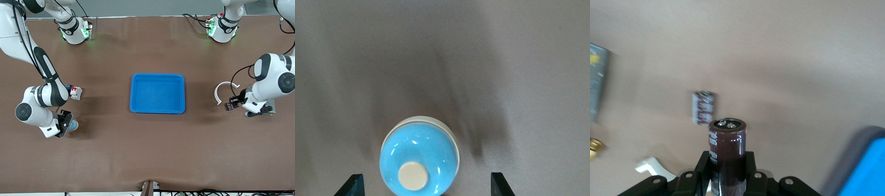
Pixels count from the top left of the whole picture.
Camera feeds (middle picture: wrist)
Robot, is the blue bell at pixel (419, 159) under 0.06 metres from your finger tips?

yep

